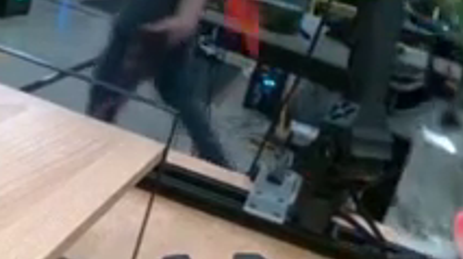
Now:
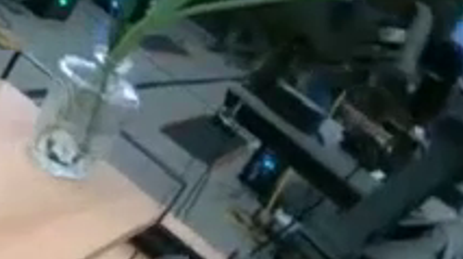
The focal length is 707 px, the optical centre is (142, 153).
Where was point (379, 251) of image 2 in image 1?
[401, 123]
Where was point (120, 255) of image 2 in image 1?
[136, 202]
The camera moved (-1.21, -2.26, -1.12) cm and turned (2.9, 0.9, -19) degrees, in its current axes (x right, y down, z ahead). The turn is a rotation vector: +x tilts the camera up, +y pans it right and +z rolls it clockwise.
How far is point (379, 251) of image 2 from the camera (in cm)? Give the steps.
Same point in image 1: (401, 123)
Lens distortion: small
Corrected for the turn = (401, 123) rotated by (-2.9, -0.9, 19) degrees = (379, 242)
Disparity in y = 242 - 251 = -9 px, too small to triangulate
Estimated depth ≈ 134.4 cm
